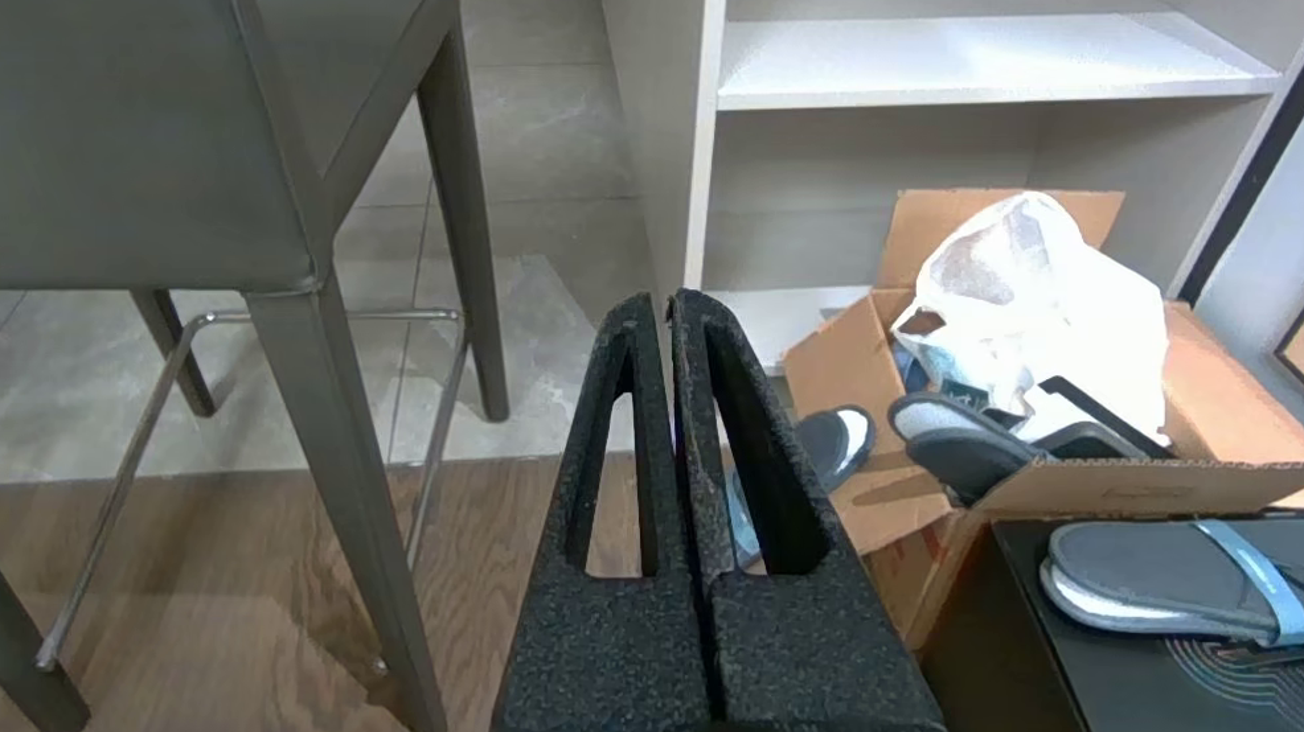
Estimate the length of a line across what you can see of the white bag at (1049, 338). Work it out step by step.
Real size ≈ 25.7 cm
Edge pixels: (939, 246), (1162, 434)
Apparent size = √((1162 − 939)² + (434 − 246)²) = 292 px
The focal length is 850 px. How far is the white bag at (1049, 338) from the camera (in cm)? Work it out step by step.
Distance = focal length × real size / apparent size = 850 × 25.7 / 292 = 74.8 cm
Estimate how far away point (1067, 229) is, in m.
0.712
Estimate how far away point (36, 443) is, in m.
1.027
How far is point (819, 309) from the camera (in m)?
1.033
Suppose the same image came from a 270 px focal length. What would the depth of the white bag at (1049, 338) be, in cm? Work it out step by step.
Distance = focal length × real size / apparent size = 270 × 25.7 / 292 = 23.8 cm
